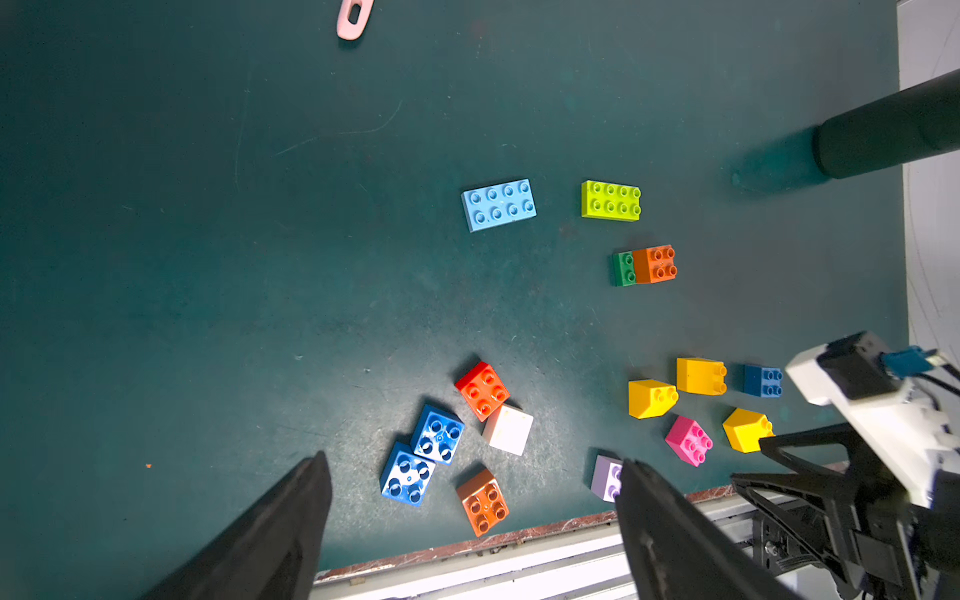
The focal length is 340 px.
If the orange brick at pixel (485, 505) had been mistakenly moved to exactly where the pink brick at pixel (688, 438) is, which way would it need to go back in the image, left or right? Left
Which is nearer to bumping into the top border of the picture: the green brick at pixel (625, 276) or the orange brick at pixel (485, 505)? The green brick
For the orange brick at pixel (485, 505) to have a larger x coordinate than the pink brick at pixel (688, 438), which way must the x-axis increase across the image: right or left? Left
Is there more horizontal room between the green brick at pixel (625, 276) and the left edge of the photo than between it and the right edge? Yes
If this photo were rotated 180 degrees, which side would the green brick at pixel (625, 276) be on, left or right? Left
